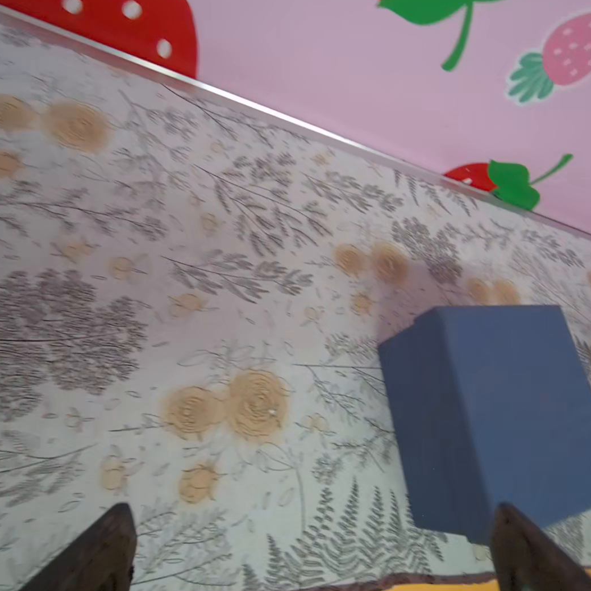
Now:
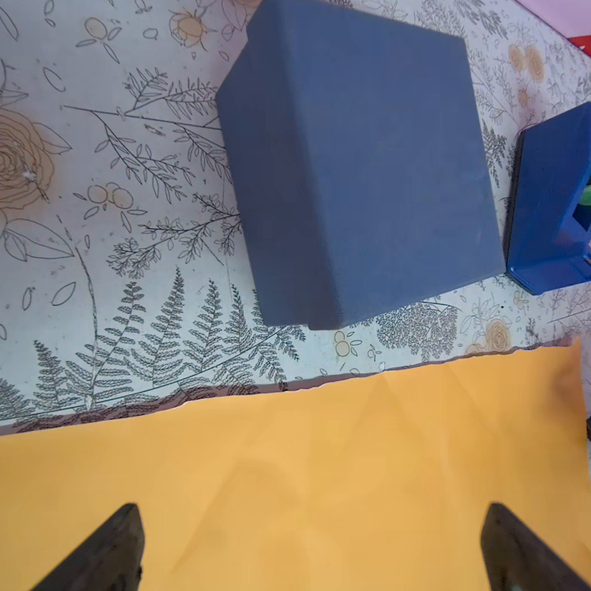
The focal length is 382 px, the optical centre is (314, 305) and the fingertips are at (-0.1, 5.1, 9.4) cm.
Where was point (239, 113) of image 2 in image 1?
[403, 370]
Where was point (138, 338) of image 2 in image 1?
[329, 535]
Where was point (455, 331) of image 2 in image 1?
[582, 538]
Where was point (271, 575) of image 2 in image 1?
out of view
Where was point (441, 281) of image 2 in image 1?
[575, 504]
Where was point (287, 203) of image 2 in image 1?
[447, 438]
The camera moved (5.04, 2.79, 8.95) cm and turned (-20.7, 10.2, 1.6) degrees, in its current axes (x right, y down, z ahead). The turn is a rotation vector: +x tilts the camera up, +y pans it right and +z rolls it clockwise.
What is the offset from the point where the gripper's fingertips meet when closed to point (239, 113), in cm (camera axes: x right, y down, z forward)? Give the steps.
Match in image 1: (403, 370)
Lens distortion: small, but non-square pixels can throw off triangulation
Depth ≈ 19.4 cm
Right of the camera ≈ -3.8 cm
Down from the camera ≈ -9.2 cm
From the fingertips = (right, down, depth) − fingertips = (-3.8, -9.2, 19.4) − (-0.1, 5.1, 9.4) = (-3.7, -14.3, 10.0) cm
Would the fingertips close on that exact spot? no
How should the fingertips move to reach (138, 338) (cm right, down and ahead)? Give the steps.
Match in image 1: (329, 535)
Lens distortion: small
Corrected for the turn = (329, 535) rotated by (20.7, -10.2, -1.6) degrees = (266, 376)
Parallax in x = 266 − 138 = 128 px
Pixels from centre = 266 − 314 = -48 px
Depth = (focal length × move right − pixels from centre × move ahead) / parallax = (382 × 5.04 − (-48) × 8.95) / 128 = (1925.28 − (-429.6)) / 128 = 2354.88 / 128 = 18.4 cm
Right of the camera = (x − centre x) × depth / focal length = (138 − 314) × 18.4 / 382 = -8.5 cm
Down from the camera = (y − centre y) × depth / focal length = (338 − 305) × 18.4 / 382 = 1.6 cm
From the fingertips = (right, down, depth) − fingertips = (-8.5, 1.6, 18.4) − (-0.1, 5.1, 9.4) = (-8.4, -3.5, 9.0) cm
Would the fingertips close on that exact spot? no
